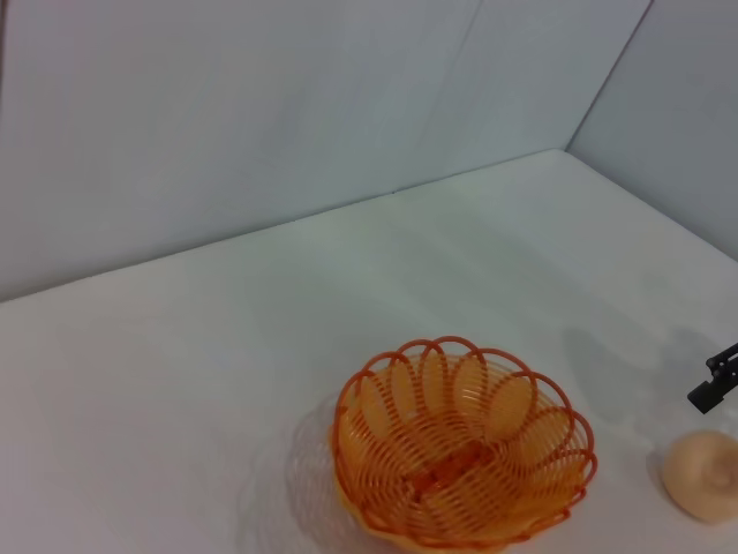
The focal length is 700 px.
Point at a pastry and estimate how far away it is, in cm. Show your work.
Position in the image: (703, 474)
Edge pixels: (698, 431), (698, 521)
Span in the image = 521 - 431 = 90 px
Real span ≈ 6.0 cm
Distance = focal length · real span / span in the image = 700 · 6.0 / 90 = 46.7 cm
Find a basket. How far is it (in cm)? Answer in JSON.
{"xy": [461, 456], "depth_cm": 45.0}
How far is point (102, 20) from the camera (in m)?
0.352
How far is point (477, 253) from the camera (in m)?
0.668
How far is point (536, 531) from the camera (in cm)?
38.0
